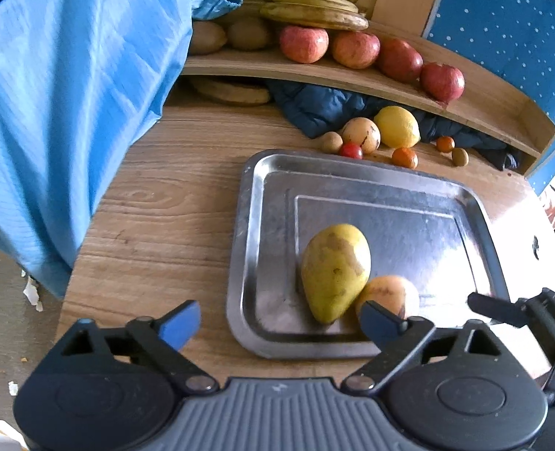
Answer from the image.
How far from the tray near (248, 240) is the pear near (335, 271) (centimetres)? Approximately 7.6 centimetres
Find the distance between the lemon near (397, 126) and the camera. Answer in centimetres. Approximately 30.3 centimetres
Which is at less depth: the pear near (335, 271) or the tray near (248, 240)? The pear
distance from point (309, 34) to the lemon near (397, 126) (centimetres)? Approximately 15.8 centimetres
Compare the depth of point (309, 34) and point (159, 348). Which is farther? Point (309, 34)
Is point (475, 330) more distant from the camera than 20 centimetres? Nope
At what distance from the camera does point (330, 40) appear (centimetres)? Approximately 30.6 centimetres
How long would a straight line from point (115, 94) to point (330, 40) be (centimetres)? Approximately 28.0 centimetres
